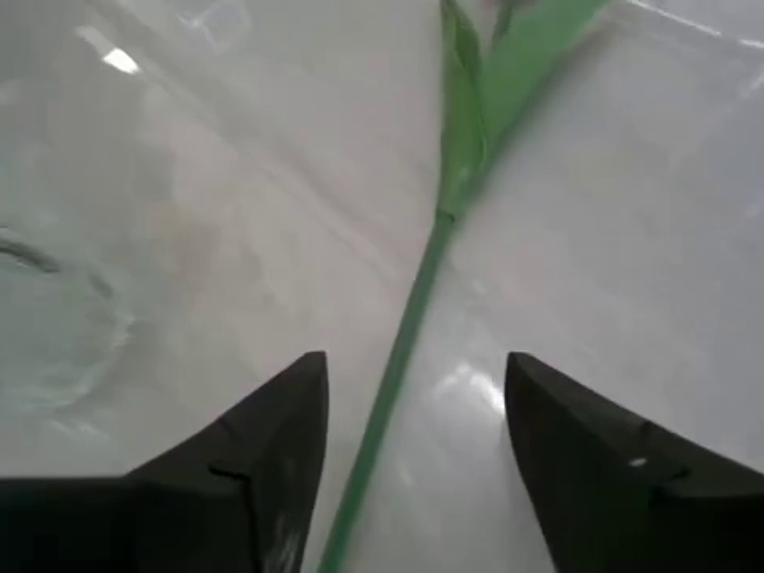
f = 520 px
Q1. If the green leaf at (546, 26) is tapped gently on its right side as the camera sees it, so it shifts a bit, are the green stem at (390, 384) and the green leaf at (546, 26) closer together or further apart afterwards?
A1. Closer together

Q2. Suppose the wrist-camera picture is spun 180 degrees. Of the green leaf at (546, 26) or the green stem at (390, 384), which ends up closer to the image's bottom?
A2. The green leaf

Q3. Relative to the green leaf at (546, 26), does the gripper go away from or toward it when sliding slightly right in the camera's view?
A3. Toward

